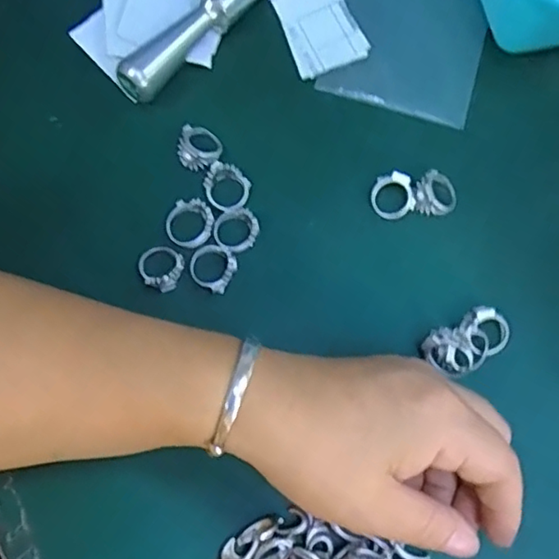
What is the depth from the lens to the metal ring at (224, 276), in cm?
28.4
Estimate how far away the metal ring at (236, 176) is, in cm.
29.0
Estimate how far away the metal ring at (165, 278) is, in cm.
28.3
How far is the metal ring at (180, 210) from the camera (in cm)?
28.7
